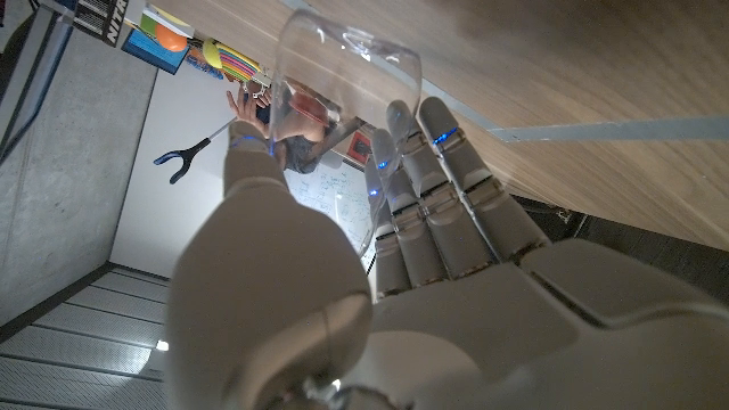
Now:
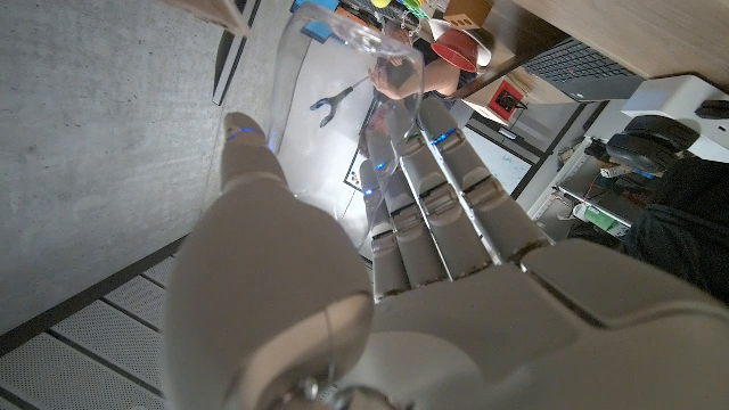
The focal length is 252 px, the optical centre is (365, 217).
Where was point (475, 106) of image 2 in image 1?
[340, 154]
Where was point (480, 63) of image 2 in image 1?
[332, 118]
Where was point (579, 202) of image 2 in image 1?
hidden
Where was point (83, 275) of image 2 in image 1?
out of view
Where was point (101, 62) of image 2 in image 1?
out of view
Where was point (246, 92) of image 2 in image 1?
[67, 139]
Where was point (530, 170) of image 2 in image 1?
hidden
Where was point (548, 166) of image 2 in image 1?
hidden
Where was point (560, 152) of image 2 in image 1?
hidden
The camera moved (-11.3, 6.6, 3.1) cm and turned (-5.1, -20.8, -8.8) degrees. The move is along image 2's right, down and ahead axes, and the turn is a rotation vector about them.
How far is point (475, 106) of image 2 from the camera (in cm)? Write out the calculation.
Match in image 1: (340, 154)
Lens distortion: small, but non-square pixels can throw off triangulation
Depth ≈ 95.1 cm
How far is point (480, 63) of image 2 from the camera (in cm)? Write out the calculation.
Match in image 1: (332, 118)
Lens distortion: small, but non-square pixels can throw off triangulation
Depth ≈ 81.8 cm
